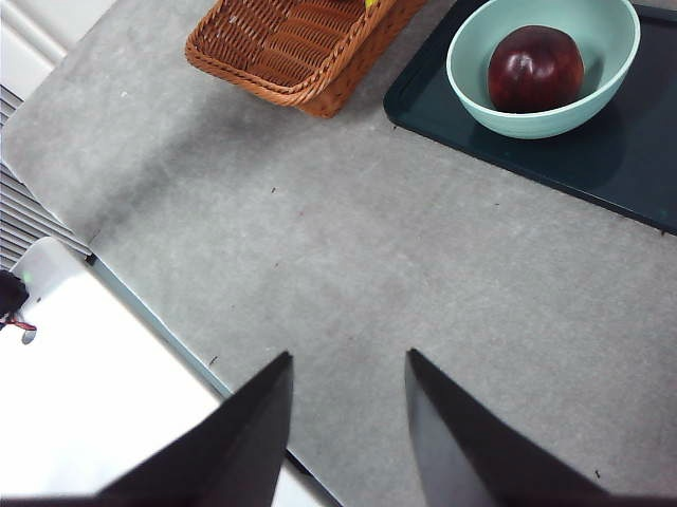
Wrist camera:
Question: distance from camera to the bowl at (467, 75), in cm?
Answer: 35.6 centimetres

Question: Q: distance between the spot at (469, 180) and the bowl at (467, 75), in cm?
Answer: 7.7 centimetres

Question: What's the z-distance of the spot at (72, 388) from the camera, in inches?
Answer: 16.7 inches

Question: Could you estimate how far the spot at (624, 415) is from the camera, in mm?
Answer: 264 millimetres

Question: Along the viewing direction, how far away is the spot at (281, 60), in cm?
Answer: 49.4 centimetres

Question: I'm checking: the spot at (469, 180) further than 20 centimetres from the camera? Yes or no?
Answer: yes

